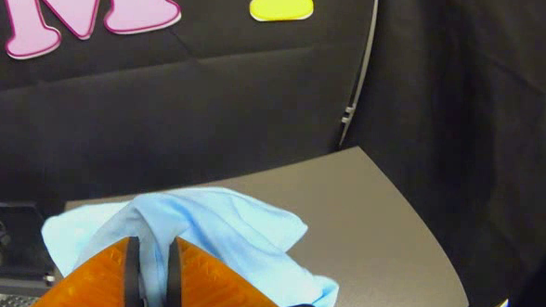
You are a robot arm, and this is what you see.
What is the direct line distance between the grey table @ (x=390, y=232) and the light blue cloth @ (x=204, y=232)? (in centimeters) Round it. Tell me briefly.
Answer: ~23 cm
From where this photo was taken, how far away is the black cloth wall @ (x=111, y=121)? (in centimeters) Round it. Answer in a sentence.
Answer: The black cloth wall @ (x=111, y=121) sits about 59 cm away.
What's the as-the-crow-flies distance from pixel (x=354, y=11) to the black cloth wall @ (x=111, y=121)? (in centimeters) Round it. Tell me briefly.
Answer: Around 69 cm, point to point.
